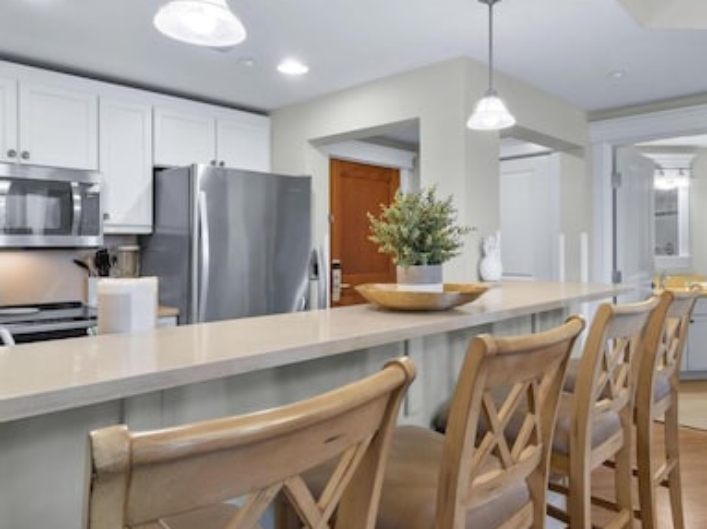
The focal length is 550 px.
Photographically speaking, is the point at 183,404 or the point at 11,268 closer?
the point at 183,404

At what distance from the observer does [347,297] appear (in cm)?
461

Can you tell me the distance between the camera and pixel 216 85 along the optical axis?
3.49m

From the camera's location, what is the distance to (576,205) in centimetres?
396

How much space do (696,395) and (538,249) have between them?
5.81 ft

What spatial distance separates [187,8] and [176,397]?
0.88 meters

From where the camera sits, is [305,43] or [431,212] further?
[305,43]

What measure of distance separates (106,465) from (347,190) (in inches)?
171

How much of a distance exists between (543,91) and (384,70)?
109 centimetres

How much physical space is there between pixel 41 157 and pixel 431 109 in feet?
6.85

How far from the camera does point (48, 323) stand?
2.98 meters

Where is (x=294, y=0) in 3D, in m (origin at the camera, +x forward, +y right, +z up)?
(2.31, -0.24, 1.10)

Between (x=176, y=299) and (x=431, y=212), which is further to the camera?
(x=176, y=299)

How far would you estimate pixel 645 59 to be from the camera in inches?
110

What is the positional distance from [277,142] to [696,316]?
385 cm

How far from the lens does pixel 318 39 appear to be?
8.86 feet

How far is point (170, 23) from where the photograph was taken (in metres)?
1.39

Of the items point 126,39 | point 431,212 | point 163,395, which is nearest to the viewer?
point 163,395

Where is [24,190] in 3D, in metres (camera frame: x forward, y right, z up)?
(3.04, -1.66, 0.38)

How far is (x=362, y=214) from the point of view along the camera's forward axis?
193 inches

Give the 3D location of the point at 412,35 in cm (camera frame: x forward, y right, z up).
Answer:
(261, 29, 110)

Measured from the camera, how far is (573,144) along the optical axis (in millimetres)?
3797

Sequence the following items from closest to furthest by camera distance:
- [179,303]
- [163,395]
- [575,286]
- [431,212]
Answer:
[163,395] < [431,212] < [575,286] < [179,303]
